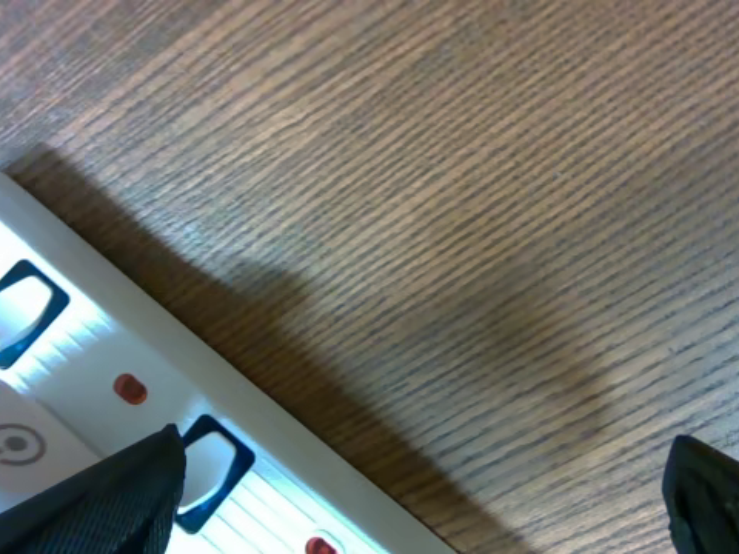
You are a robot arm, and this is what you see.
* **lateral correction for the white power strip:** left by 25 millimetres
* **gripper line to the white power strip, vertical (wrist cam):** down by 13 millimetres
